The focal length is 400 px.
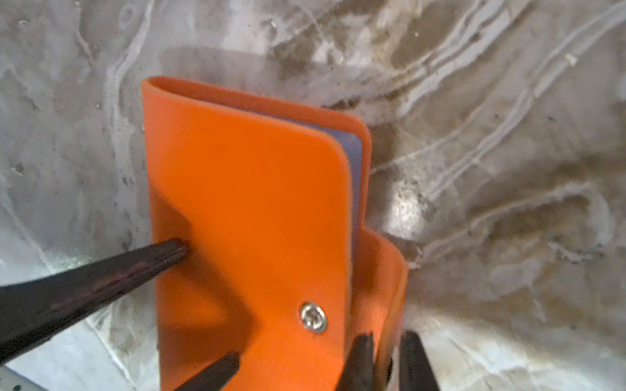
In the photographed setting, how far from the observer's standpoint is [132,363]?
0.20 meters

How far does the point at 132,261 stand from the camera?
4.78 inches

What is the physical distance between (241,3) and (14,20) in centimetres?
9.8

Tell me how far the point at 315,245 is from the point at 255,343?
0.132ft

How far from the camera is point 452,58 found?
88 millimetres

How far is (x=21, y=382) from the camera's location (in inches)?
10.03

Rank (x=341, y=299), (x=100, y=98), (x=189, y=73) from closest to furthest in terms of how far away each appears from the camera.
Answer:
1. (x=341, y=299)
2. (x=189, y=73)
3. (x=100, y=98)

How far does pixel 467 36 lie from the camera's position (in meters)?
0.09

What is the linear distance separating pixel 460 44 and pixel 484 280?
5.9 centimetres

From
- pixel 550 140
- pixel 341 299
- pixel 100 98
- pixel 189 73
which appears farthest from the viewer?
pixel 100 98

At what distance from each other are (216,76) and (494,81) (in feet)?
0.27

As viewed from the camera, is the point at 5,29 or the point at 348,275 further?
the point at 5,29

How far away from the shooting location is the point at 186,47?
126 mm

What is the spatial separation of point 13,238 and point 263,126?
162mm

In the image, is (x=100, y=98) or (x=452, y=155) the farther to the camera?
(x=100, y=98)

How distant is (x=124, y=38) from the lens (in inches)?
5.36

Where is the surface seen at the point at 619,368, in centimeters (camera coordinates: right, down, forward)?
(7.7, 4.1, 9.5)

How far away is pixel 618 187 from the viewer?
0.264ft

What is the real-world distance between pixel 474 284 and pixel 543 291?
1.8 centimetres

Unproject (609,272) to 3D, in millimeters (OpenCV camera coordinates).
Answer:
(71, 18, 88)

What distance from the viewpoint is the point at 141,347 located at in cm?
18.9

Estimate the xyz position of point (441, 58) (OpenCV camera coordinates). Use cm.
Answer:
(3.1, -3.1, 9.0)

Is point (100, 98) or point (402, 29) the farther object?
point (100, 98)
